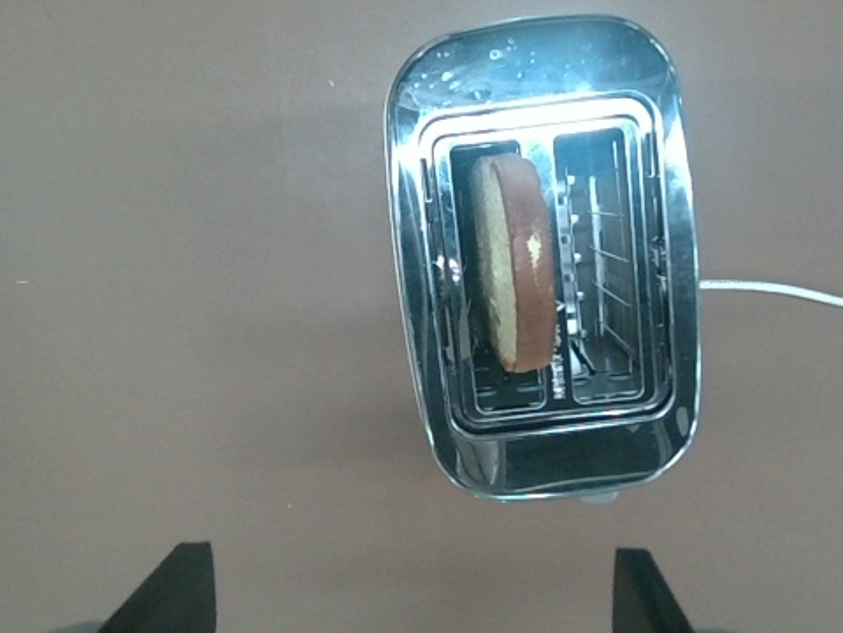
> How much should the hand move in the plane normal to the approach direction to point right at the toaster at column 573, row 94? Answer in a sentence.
It's 6.5 centimetres to the right and 14.7 centimetres up in the gripper's frame.
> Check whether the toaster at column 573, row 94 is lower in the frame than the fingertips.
No.
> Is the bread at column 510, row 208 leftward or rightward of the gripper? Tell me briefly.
Right.
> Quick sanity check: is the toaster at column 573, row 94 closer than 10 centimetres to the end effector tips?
no
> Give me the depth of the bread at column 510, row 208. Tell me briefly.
About 29.8 centimetres from the camera.
